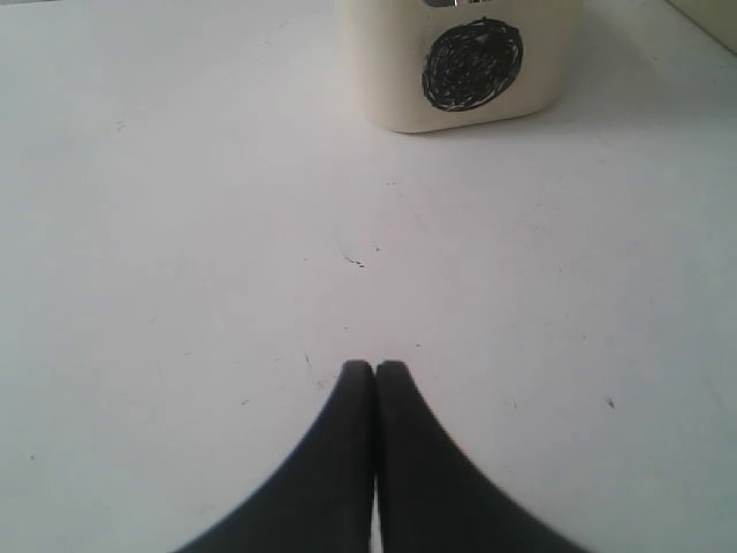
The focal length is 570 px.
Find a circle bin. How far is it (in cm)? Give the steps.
Location: (461, 63)
Edges: (349, 66), (564, 66)
Apparent span = 564 - 349 = 215 px
Actual span ≈ 14.2 cm
Distance = focal length * actual span / apparent span = 570 * 14.2 / 215 = 37.6 cm
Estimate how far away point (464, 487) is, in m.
0.073
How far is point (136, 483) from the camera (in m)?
0.231
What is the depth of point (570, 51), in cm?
37.4
